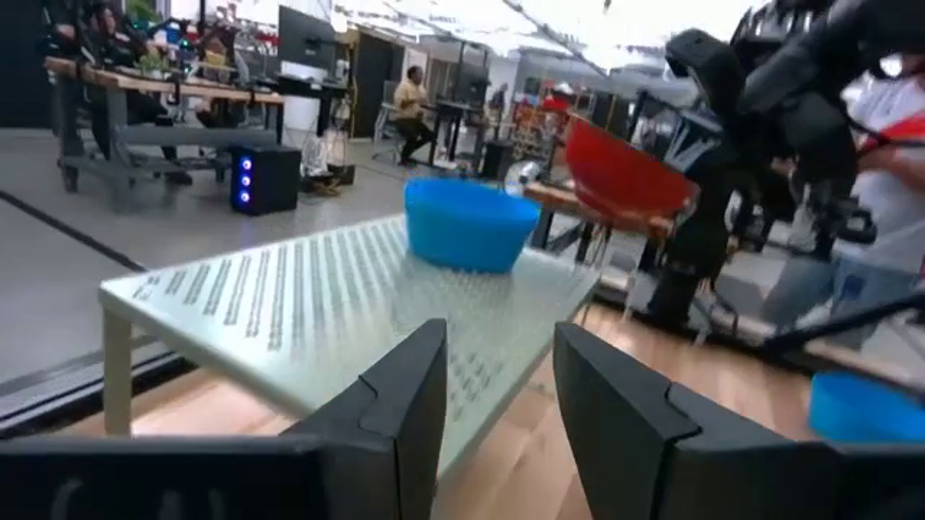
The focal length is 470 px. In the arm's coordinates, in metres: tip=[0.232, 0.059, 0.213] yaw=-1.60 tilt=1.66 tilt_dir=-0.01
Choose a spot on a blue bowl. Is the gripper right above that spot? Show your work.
Blue bowl: at (470, 223)
Where the gripper would land: below the picture
Gap right in the picture: about -0.003 m
Gap up in the picture: about 0.251 m
Picture right, in the arm's axes = (cos(yaw), sin(yaw)) = (cos(-1.60), sin(-1.60)) = (-0.029, -1.000)
Picture up, in the arm's axes = (-sin(yaw), cos(yaw)) = (1.000, -0.029)
Move = gap right * picture right + gap up * picture up = -0.003 * (-0.029, -1.000) + 0.251 * (1.000, -0.029) = (0.251, -0.004) m
New position = tip + move = (0.232, 0.059) + (0.251, -0.004) = (0.483, 0.055) m
Length of the move = sqrt(0.251^2 + (-0.004)^2) = 0.251 m
Lined up (within 0.02 m)? 0.251 >= 0.02, so no
